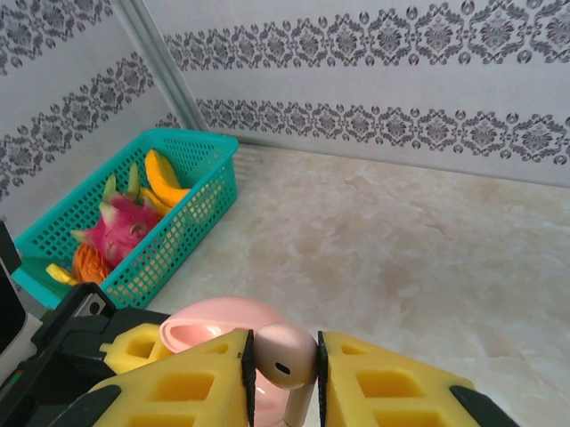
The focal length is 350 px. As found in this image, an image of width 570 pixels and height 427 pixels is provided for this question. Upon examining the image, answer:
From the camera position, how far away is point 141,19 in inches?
24.73

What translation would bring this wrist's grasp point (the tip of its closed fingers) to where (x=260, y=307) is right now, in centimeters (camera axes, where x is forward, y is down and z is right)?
(2.7, -0.4, -0.9)

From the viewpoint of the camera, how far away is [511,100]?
416 millimetres

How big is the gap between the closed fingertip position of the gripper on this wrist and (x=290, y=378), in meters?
0.009

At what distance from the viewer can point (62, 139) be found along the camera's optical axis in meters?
0.59

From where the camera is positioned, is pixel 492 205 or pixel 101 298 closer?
pixel 101 298

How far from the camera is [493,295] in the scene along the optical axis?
388 millimetres

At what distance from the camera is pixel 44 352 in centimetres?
13.6

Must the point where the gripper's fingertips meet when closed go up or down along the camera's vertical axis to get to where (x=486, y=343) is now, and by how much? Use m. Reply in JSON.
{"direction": "down", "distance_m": 0.095}

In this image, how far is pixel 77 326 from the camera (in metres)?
0.14

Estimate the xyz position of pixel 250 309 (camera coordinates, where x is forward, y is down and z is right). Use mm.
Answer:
(119, 31, -12)

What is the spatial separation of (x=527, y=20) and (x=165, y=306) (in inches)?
22.20

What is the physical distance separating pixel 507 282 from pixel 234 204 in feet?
1.40

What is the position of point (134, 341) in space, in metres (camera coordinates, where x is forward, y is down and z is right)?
(0.138, 0.049, -0.060)

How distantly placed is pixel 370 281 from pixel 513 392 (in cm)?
18.0

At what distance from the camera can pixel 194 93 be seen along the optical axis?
28.87 inches

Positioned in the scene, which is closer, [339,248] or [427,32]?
[427,32]

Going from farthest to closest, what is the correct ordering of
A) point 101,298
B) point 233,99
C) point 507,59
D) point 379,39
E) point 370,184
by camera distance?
point 233,99 → point 370,184 → point 379,39 → point 507,59 → point 101,298

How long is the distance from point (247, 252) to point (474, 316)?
316 millimetres

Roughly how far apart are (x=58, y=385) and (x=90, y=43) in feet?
2.07

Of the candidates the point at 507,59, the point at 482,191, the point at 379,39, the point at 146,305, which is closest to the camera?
the point at 507,59

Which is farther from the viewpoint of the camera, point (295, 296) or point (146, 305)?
point (146, 305)

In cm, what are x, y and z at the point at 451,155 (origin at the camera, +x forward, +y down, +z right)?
(51.4, -9.2, 24.5)

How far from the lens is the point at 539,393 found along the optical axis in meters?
0.32

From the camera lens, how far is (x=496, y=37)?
380mm

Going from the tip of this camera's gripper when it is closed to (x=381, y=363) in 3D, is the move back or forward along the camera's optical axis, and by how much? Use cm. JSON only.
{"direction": "back", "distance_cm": 2.2}

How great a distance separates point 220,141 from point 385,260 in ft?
1.08
